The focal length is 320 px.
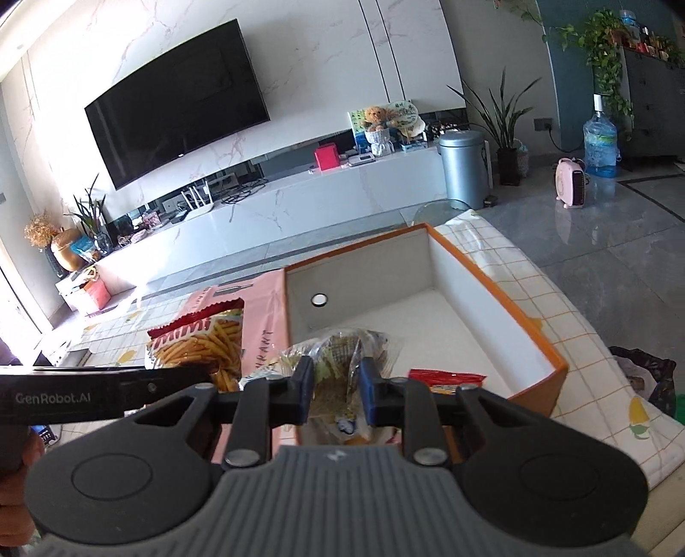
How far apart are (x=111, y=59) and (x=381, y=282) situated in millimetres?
2362

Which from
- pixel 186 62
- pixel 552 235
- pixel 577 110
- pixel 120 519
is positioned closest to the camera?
pixel 120 519

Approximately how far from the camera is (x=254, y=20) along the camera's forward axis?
52.56 inches

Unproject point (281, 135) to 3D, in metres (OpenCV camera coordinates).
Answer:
(-0.339, -0.929, 1.779)

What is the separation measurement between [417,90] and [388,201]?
28.95 inches

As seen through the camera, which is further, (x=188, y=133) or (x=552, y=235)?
(x=188, y=133)

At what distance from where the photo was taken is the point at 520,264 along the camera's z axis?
492mm

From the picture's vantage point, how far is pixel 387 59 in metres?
1.52

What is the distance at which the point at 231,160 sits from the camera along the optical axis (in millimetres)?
1848

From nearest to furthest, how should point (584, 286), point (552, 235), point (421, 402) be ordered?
point (421, 402) → point (584, 286) → point (552, 235)

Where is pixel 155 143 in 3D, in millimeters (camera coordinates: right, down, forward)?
(-1141, -916, 1641)

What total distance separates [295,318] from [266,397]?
0.33m

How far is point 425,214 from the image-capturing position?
5.480ft

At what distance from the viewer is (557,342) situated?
0.34m

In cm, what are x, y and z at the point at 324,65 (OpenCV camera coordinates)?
(-7.1, -129.4, 153.9)

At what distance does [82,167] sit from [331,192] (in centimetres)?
189.3

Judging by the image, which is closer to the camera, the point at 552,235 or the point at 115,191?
the point at 552,235

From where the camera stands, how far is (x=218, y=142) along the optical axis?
1.77m

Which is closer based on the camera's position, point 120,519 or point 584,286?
point 120,519

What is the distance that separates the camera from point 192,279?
1.83 m

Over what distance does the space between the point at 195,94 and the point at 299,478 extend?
6.687ft

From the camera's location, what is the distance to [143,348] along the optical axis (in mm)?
586

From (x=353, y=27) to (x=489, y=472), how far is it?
2.06 metres
